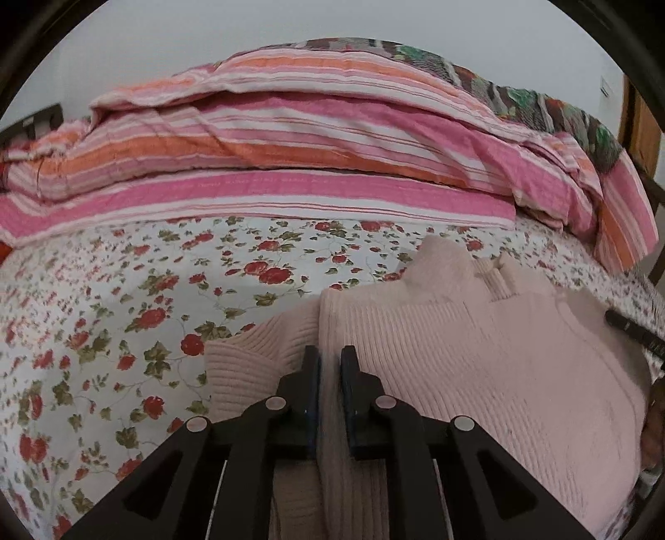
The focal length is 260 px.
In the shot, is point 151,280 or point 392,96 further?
point 392,96

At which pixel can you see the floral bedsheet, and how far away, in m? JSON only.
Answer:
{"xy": [124, 316], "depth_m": 0.148}

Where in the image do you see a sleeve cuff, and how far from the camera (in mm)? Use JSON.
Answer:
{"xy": [249, 362], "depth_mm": 120}

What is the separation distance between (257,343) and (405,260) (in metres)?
0.163

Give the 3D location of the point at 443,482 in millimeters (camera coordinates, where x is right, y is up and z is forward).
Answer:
(35, -59, 55)

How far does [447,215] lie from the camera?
0.311 meters

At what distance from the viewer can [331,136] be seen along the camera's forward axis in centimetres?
29.2

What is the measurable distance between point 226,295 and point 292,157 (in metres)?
0.231

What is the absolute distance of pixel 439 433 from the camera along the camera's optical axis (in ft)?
0.215

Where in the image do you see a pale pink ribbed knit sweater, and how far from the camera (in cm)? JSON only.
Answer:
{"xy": [478, 357], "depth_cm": 13.4}

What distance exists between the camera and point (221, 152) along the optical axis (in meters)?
0.295

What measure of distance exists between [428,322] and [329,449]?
0.102 metres

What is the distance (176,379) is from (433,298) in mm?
177

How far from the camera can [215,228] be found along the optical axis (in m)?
0.251

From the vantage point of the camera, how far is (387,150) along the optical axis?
0.309 m

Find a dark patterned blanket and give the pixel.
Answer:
(519, 92)

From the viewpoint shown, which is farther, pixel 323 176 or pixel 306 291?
pixel 323 176

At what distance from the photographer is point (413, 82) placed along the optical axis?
0.864ft

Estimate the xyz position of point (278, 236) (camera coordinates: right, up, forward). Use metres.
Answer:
(-0.050, 0.052, 0.250)

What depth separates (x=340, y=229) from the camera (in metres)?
0.272

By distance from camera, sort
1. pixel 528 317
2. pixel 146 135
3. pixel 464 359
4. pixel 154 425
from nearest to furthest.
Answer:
pixel 154 425
pixel 464 359
pixel 528 317
pixel 146 135
